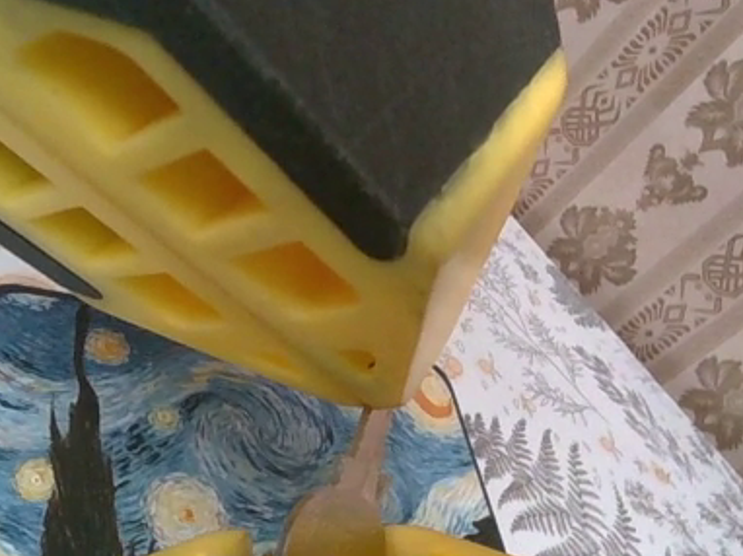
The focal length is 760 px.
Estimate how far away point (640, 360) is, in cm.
55.0
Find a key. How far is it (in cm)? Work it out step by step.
Pixel: (335, 531)
Opposite edges: (287, 521), (383, 526)
Size in the image = sqrt((383 - 287)^2 + (526 - 521)^2) = 96 px
True size ≈ 1.2 cm
Distance = focal length * true size / size in the image = 760 * 1.2 / 96 = 9.5 cm
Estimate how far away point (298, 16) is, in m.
0.048
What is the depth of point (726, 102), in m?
0.479
